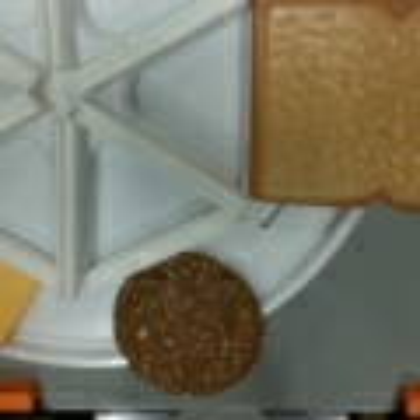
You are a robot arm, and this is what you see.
**Question:** Which image half, right or left, should the arm drop a lid in so it is on the other side from the toast slice at <337, 120>?
**Answer:** Left

**Question:** Setting something down next to the cheese at <19, 292> but not between the cheese at <19, 292> and the toast slice at <337, 120>, which side of the cheese at <19, 292> should it go, right or left?
**Answer:** Left

**Question:** From the camera's viewpoint, should the cheese at <19, 292> be moved right or left to close the sideways gap to the dark brown round patty at <187, 323>?
**Answer:** Right

